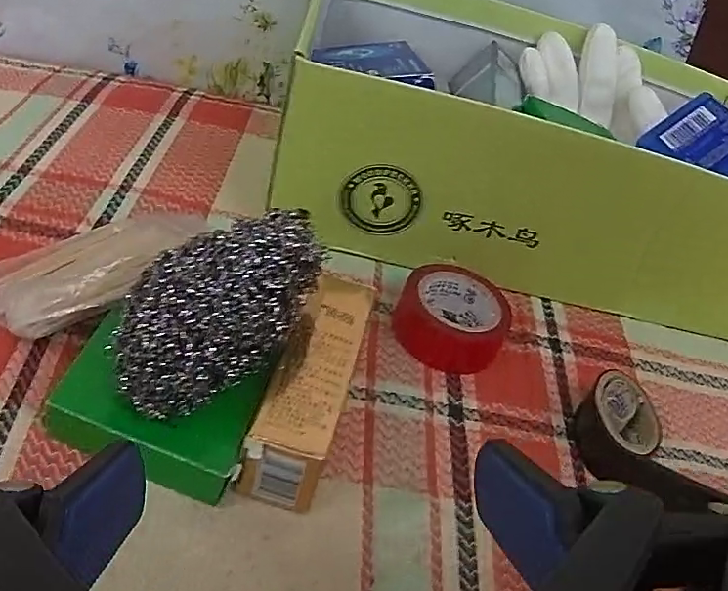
(1) How far away from the viewer does the spot at [247, 377] sit? Use a full sentence.
Solution: The photo places the spot at [247, 377] at a depth of 23.2cm.
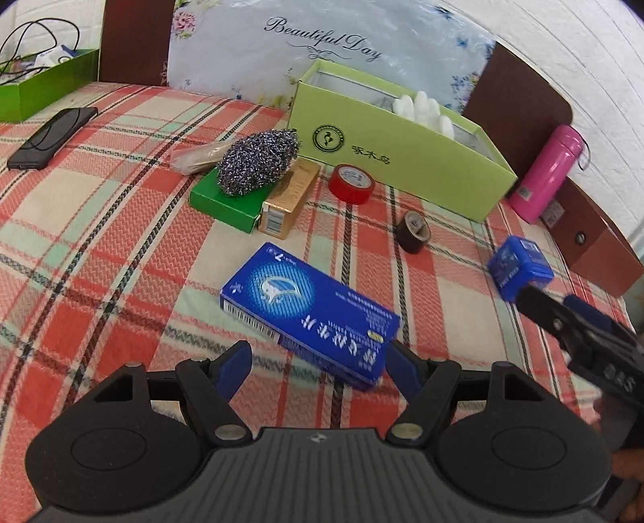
(2) How far away from the viewer does the spot at [384, 403] sit? Use a full sentence.
Solution: The photo places the spot at [384, 403] at a depth of 17.8cm.
